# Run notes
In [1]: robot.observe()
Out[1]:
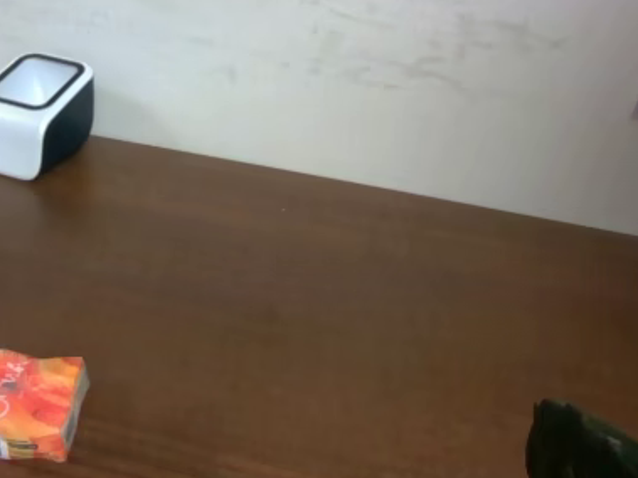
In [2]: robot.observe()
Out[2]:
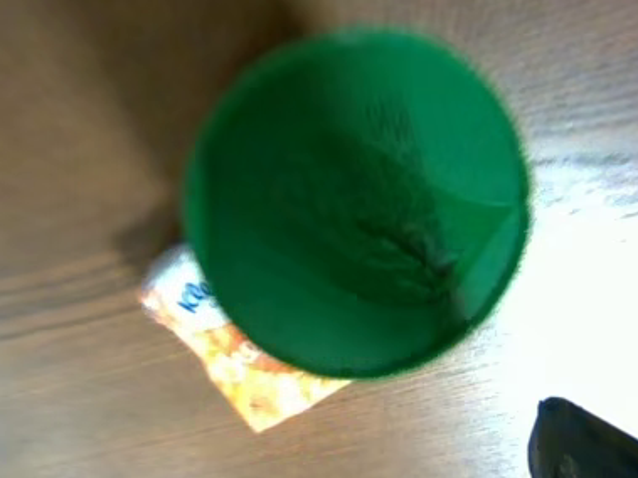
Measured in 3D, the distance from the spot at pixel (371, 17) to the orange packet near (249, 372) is 12.5 centimeters.
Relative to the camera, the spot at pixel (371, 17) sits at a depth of 16.8 centimeters.
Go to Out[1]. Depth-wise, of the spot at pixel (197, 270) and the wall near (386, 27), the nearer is the spot at pixel (197, 270).
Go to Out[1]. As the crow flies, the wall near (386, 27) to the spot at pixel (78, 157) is 34.5 centimeters.
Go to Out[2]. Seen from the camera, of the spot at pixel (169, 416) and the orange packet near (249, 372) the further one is the spot at pixel (169, 416).
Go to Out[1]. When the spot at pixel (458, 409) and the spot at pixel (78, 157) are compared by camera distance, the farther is the spot at pixel (78, 157).
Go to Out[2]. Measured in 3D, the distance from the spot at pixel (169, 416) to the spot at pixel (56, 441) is 5.7 centimeters.
